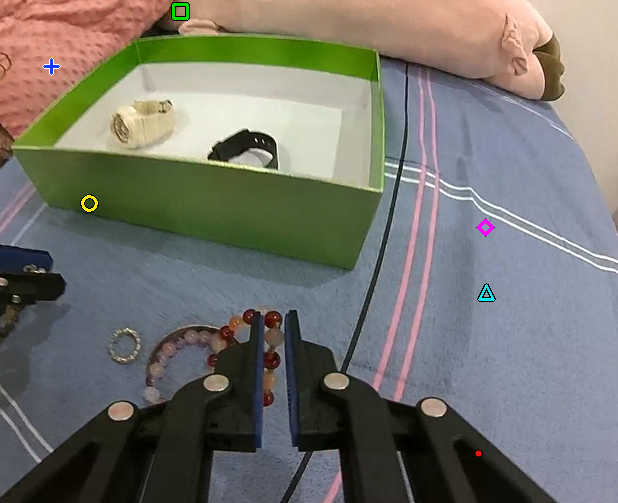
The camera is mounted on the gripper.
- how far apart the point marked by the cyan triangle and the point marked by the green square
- 597 mm.
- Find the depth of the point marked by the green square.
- 396 mm.
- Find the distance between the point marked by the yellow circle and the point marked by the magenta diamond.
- 322 mm.
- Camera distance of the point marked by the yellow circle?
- 195 mm.
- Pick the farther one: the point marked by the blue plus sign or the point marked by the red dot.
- The point marked by the blue plus sign.
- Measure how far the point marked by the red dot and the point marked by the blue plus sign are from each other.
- 508 mm.
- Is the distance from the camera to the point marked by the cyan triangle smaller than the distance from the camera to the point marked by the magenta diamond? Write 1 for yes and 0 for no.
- 1
